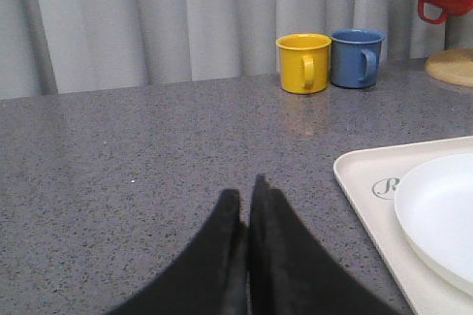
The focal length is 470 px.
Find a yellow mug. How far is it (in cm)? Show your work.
Pixel: (303, 52)
Opposite edges: (280, 63), (328, 63)
Span in pixels = 328 − 280 = 48 px
True span ≈ 6.5 cm
Distance = focal length × true span ÷ span in pixels = 470 × 6.5 ÷ 48 = 63.6 cm
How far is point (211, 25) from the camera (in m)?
0.710
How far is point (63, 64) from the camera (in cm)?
69.0
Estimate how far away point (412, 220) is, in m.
0.383
